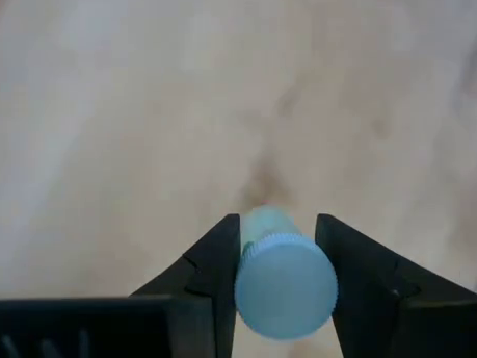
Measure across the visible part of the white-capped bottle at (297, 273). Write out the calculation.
Real size ≈ 2.4 cm
Endpoints: (237, 273), (335, 273)
Size in pixels = 335 - 237 = 98 px
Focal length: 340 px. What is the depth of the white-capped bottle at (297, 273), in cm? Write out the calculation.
Depth = focal length × real size / size in pixels = 340 × 2.4 / 98 = 8.3 cm
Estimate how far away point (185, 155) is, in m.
0.279
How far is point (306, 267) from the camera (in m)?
0.083
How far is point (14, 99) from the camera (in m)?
0.266
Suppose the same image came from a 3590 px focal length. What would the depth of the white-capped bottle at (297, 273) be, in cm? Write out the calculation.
Depth = focal length × real size / size in pixels = 3590 × 2.4 / 98 = 87.9 cm
